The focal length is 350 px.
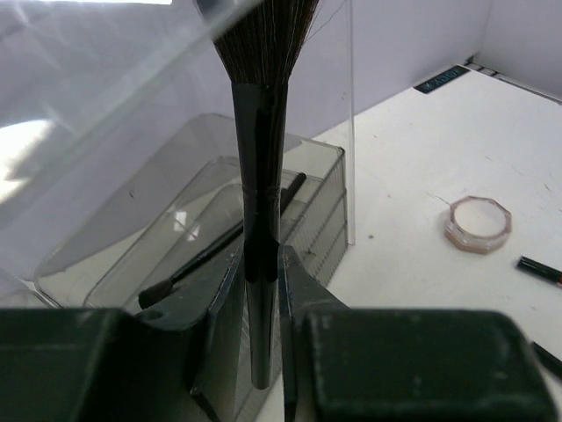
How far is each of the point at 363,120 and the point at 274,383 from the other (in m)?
0.44

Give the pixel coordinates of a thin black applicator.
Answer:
(219, 248)

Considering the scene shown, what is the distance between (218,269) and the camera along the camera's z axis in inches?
4.36

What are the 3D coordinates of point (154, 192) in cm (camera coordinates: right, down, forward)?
(-12.7, -2.4, 36.5)

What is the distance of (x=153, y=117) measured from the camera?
331mm

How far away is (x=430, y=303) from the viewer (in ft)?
1.21

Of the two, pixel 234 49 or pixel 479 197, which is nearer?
pixel 234 49

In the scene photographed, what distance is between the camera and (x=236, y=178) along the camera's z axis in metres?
0.43

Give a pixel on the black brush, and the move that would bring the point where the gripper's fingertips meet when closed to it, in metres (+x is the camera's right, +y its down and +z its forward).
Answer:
(260, 202), offset (0.001, -0.021, -0.031)

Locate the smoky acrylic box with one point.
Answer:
[211,220]

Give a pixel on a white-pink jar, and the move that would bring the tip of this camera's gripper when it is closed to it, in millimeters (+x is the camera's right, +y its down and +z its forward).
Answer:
[476,223], offset (235, -6, 240)

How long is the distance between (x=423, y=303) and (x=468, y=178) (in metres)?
0.20

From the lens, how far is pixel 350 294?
39.4 centimetres

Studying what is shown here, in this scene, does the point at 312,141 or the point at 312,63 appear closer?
the point at 312,141

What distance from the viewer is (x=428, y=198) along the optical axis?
46.0cm

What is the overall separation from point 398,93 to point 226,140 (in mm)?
382

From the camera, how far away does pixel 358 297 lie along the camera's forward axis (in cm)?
38.9

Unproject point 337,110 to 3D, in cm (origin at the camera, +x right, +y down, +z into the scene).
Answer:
(10.6, -17.4, 57.6)

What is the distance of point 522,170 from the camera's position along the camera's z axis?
0.46 m

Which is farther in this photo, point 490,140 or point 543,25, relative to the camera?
point 543,25

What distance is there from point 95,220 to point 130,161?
66 millimetres
